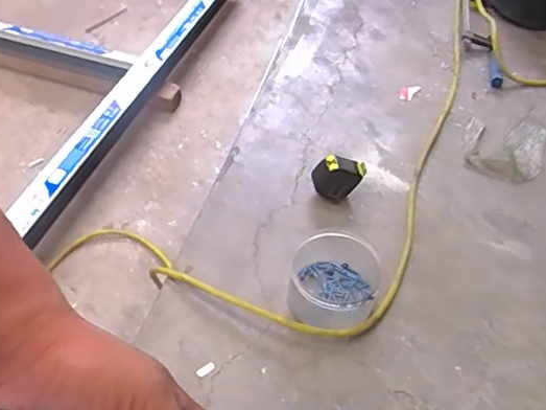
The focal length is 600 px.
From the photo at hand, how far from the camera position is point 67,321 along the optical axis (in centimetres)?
28.9

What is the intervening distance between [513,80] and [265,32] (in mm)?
818

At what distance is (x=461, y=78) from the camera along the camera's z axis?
1.034 meters

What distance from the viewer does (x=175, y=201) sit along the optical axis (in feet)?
3.940

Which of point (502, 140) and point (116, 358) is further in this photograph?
point (502, 140)

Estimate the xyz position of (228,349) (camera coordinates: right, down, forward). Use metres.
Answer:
(-0.052, 0.168, 0.696)

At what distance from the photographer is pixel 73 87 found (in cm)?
140.8

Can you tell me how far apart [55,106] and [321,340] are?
3.173ft

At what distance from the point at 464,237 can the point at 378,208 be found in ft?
0.404

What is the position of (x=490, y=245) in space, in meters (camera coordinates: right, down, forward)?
(0.294, 0.054, 0.803)

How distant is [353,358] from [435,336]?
0.106m

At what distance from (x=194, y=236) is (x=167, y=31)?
2.604 feet

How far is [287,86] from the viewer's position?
3.363 feet

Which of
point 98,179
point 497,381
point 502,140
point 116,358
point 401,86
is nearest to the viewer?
point 116,358

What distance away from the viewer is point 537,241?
803 millimetres

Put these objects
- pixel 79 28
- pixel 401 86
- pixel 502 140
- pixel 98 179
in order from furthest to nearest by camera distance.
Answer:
1. pixel 79 28
2. pixel 98 179
3. pixel 401 86
4. pixel 502 140

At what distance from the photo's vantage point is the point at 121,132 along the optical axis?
1355mm

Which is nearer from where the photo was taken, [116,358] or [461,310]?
[116,358]

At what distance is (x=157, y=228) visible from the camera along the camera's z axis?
1.164 meters

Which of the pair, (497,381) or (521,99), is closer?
(497,381)

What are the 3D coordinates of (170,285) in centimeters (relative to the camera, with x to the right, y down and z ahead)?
(-12.8, 10.0, 74.9)

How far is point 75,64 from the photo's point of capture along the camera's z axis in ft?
4.678

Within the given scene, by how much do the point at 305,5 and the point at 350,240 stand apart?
0.671 m
